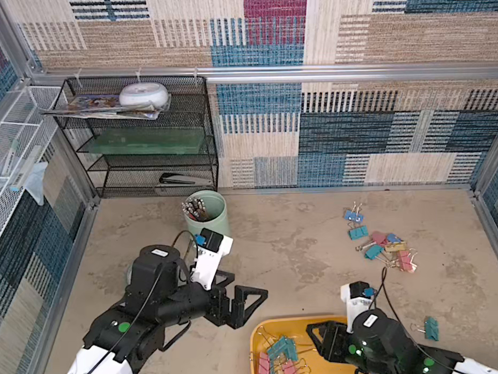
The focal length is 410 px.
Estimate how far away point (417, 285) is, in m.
1.02
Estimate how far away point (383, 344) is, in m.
0.60
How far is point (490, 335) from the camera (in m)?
0.94
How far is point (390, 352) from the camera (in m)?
0.60
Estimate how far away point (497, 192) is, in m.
1.18
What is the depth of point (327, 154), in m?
1.18
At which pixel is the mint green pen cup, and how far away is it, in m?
(216, 219), 0.963 m
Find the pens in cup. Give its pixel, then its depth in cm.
(194, 207), 95.4 cm
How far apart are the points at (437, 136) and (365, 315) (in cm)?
71.2
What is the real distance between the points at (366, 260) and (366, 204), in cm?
20.8
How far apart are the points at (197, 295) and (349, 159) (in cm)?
72.1
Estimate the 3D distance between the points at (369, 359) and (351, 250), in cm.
48.2
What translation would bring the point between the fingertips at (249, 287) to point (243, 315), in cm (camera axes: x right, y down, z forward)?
-0.6, 3.5, -7.3
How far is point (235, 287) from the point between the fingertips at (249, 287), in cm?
9.6
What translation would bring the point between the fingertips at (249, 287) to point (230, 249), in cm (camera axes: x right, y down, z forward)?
-2.8, -7.2, -6.9
